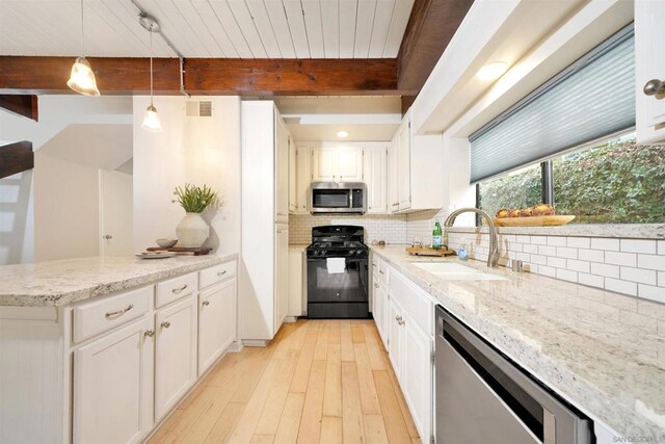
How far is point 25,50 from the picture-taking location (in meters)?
2.18

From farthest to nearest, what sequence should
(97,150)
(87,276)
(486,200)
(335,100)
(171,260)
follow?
(97,150) → (335,100) → (486,200) → (171,260) → (87,276)

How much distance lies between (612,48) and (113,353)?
95.8 inches

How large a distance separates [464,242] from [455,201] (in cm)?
42

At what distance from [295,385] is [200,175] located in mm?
1943

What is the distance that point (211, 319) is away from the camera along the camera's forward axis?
190 centimetres

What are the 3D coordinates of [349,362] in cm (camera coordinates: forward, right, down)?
(210, 14, 117)

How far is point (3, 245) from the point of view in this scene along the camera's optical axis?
10.2ft

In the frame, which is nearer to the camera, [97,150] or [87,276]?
[87,276]

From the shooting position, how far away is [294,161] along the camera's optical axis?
3182 mm

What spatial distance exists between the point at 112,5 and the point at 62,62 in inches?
41.8

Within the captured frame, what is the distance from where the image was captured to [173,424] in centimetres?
145

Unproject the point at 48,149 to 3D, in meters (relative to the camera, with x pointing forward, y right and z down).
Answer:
(3.17, -3.57, -0.91)

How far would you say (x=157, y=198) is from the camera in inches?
91.5

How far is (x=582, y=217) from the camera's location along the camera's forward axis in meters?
1.21

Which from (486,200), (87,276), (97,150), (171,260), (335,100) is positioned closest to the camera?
(87,276)

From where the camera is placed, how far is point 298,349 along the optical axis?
2.32 meters

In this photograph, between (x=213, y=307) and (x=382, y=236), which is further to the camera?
(x=382, y=236)

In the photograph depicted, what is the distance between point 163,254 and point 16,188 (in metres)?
3.03

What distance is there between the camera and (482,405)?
2.34 ft

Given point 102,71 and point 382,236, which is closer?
point 102,71

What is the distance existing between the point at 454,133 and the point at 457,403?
200cm

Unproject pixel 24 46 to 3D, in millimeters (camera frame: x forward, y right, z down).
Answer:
(2133, -2607, -1486)
